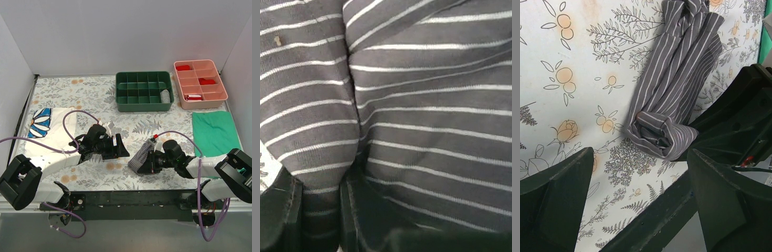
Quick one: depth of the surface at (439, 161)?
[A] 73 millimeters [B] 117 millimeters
B
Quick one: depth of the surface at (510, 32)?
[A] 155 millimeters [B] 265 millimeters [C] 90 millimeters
C
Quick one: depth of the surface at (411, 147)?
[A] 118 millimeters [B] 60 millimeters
A
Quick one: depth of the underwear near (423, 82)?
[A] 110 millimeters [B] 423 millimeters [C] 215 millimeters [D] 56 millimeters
A
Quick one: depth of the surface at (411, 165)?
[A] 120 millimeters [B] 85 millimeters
A
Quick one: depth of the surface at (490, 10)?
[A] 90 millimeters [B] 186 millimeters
A
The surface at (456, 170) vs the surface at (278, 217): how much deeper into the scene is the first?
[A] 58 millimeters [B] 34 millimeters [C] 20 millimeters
B
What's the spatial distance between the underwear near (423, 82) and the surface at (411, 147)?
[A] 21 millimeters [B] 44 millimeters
A
